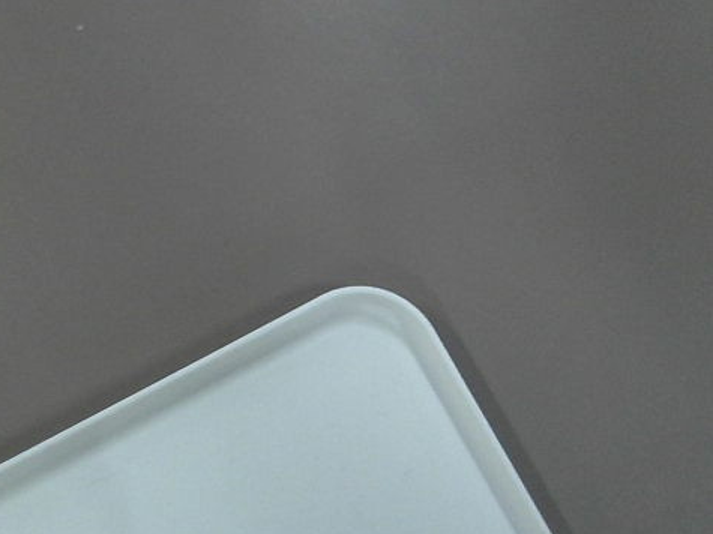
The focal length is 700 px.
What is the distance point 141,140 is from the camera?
29.8 cm

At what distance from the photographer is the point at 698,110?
13.57 inches

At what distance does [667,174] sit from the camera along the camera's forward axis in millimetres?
335

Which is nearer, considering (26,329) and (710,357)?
(26,329)

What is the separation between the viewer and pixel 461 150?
0.321 meters

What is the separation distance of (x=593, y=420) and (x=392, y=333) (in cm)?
9.6

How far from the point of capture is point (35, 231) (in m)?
0.282

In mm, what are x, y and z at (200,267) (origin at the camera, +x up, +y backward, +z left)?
(0, -291, 66)

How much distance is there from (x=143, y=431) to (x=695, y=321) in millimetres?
247

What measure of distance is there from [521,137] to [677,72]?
0.287ft

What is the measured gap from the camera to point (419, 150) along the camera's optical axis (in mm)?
317

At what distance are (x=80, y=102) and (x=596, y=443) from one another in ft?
0.872

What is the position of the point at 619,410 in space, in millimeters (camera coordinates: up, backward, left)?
(-63, -309, -115)

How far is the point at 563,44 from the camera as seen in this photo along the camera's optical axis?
1.114 ft

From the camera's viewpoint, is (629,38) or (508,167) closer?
(508,167)

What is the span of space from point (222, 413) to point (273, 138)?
120mm

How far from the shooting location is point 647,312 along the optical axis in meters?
0.320

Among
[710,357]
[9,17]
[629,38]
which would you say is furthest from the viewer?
[629,38]

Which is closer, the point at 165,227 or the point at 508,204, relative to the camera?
the point at 165,227

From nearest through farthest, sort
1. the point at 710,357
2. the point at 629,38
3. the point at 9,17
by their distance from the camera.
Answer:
the point at 9,17 → the point at 710,357 → the point at 629,38

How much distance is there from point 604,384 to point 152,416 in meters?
0.194

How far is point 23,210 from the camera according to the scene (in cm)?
28.3

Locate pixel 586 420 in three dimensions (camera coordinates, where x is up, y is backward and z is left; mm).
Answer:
(-67, -306, -100)
